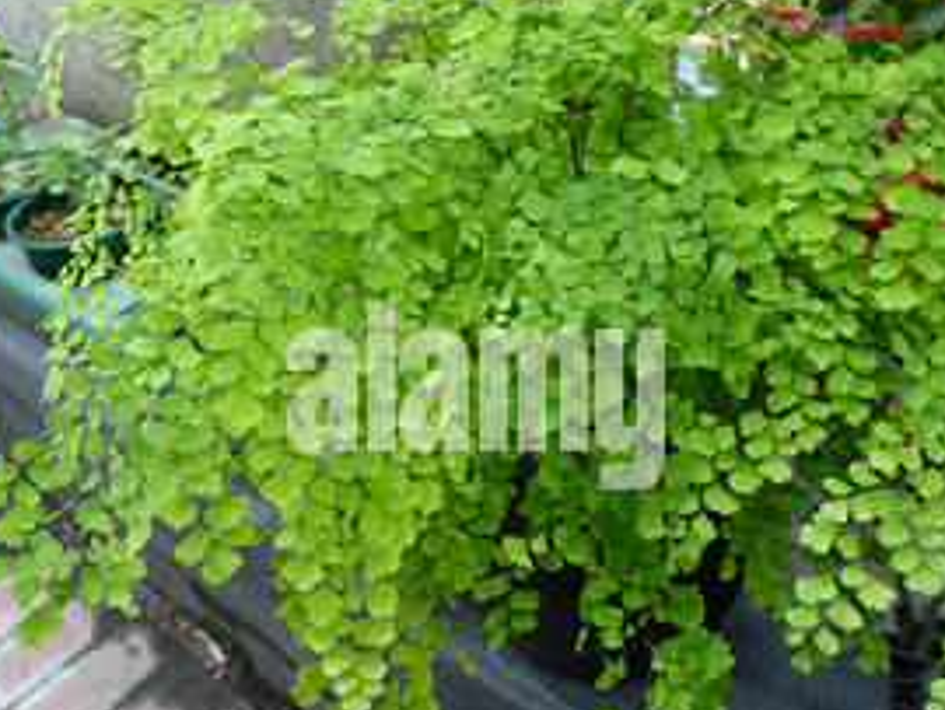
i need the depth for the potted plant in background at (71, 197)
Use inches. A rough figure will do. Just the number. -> 69
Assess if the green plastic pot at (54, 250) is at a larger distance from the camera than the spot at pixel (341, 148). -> yes
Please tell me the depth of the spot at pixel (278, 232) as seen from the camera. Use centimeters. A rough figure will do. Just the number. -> 99
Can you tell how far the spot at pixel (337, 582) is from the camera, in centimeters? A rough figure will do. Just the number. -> 101
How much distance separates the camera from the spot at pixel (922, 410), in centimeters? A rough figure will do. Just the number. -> 96
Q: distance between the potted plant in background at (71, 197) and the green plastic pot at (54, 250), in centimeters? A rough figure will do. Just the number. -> 12
